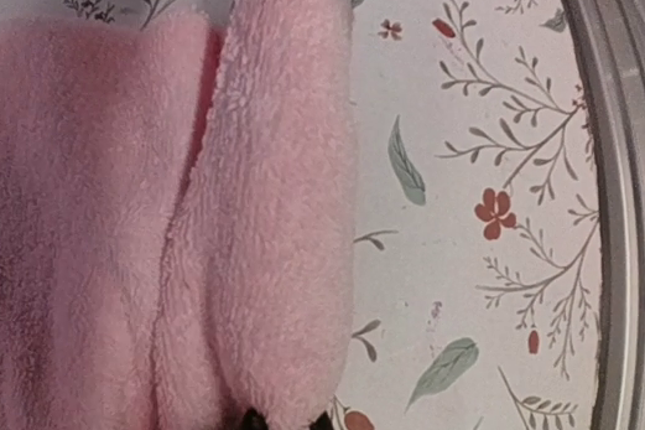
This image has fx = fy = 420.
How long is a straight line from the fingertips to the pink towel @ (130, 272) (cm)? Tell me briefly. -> approx 5 centimetres
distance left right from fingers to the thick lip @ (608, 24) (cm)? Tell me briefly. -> 19 centimetres to the right.
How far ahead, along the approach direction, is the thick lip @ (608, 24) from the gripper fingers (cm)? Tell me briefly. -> I'd say 15 centimetres.
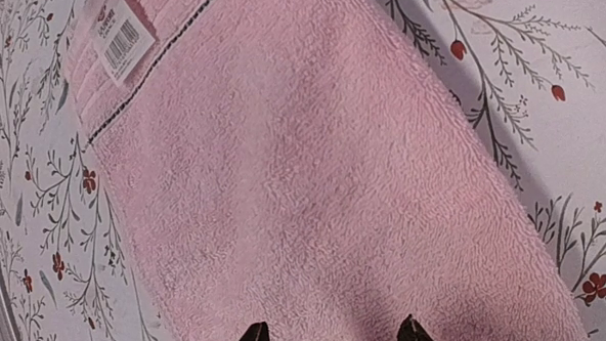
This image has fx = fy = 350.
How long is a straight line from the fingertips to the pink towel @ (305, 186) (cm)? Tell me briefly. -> approx 5 centimetres
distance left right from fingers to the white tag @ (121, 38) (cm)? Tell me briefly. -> 10 centimetres to the left.
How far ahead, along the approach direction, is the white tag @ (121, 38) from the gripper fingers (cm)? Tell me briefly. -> I'd say 9 centimetres.
